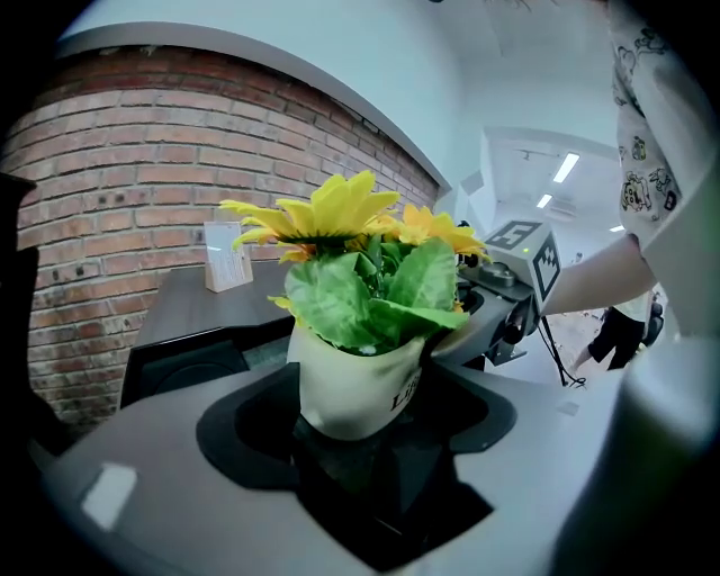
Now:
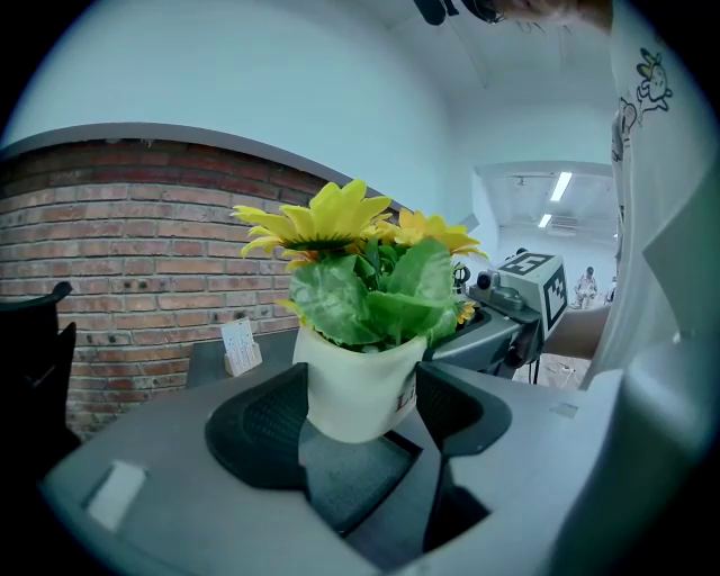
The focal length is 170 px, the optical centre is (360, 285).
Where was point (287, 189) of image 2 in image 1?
[294, 104]
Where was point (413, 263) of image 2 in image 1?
moved
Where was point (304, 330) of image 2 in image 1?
moved
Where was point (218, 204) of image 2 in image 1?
[218, 109]
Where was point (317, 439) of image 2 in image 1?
hidden
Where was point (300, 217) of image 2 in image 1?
moved
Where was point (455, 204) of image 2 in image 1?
[462, 159]
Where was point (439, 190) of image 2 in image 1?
[448, 141]
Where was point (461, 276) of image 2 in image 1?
hidden
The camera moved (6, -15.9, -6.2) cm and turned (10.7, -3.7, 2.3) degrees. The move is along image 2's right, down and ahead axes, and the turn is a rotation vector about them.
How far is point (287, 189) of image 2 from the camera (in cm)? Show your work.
Match in image 1: (294, 104)
Lens distortion: too large to triangulate
Estimated depth ≈ 57.8 cm
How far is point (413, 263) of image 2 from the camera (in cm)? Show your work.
Match in image 1: it moved, so can't triangulate
Estimated depth ≈ 8.6 cm
